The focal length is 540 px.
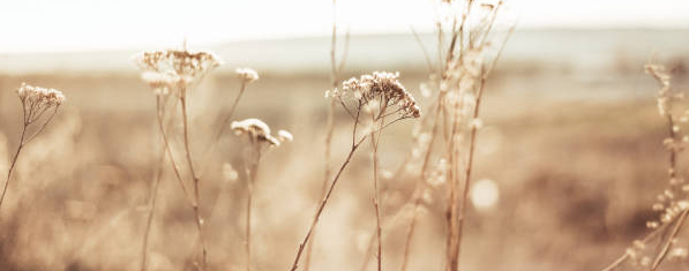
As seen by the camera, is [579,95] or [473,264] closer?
[473,264]

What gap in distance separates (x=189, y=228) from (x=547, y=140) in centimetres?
850

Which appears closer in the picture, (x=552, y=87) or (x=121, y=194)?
(x=121, y=194)

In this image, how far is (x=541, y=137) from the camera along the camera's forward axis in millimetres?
11576

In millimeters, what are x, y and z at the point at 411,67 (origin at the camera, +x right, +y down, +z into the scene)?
(4427, -4504, 35974)

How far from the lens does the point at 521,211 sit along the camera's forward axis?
6818mm

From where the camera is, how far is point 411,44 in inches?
3091

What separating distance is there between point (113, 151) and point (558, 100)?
16.2 m

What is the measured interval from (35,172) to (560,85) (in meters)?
26.7

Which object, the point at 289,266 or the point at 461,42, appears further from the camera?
the point at 289,266

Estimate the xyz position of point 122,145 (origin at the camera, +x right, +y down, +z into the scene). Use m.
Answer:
(-3.65, 0.17, 8.96)

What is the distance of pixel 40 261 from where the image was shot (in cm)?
370

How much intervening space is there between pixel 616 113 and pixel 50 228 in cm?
1456

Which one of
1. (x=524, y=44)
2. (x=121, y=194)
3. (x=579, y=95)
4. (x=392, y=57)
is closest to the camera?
(x=121, y=194)

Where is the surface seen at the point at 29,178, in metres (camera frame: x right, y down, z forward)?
(-2.01, 0.27, 3.46)

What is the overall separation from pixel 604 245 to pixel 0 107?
18.6 feet

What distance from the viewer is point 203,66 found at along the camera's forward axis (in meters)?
2.17

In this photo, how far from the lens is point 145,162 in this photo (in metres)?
4.70

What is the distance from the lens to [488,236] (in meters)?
6.36

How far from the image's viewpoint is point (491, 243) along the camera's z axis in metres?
6.13

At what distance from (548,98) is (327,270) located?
18.5 meters

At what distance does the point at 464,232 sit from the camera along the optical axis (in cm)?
668

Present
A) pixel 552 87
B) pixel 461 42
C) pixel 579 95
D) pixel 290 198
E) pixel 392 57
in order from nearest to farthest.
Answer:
pixel 461 42, pixel 290 198, pixel 579 95, pixel 552 87, pixel 392 57
